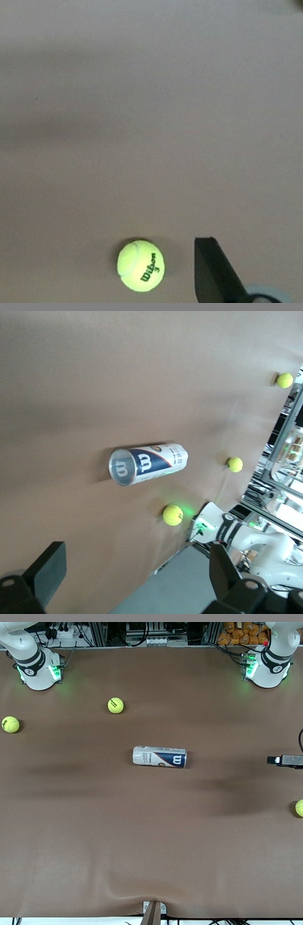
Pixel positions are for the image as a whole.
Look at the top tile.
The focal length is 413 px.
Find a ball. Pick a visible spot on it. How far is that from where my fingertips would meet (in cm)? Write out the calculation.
Where the fingertips would meet: pixel (73, 245), depth ≈ 16.4 cm
Ball: pixel (140, 266), depth ≈ 56.8 cm
Ahead = object depth - fingertip depth = 56.8 - 16.4 = 40.4 cm
Right of the fingertips ≈ 6.6 cm
Down from the fingertips ≈ 17.7 cm
Total distance = √(ahead² + right² + down²) = √(40.4² + 6.6² + 17.7²) = 44.6 cm
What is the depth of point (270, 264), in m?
0.63
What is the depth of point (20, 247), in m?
0.63
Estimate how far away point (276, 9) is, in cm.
53.8
